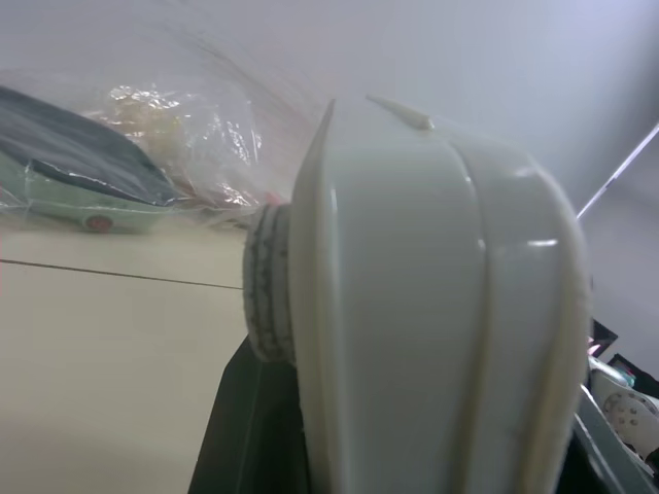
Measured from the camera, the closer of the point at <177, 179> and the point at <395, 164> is the point at <395, 164>.
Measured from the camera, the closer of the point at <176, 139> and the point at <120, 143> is the point at <120, 143>.
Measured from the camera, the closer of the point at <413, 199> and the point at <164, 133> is the point at <413, 199>.
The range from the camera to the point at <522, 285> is 5.3 cm.
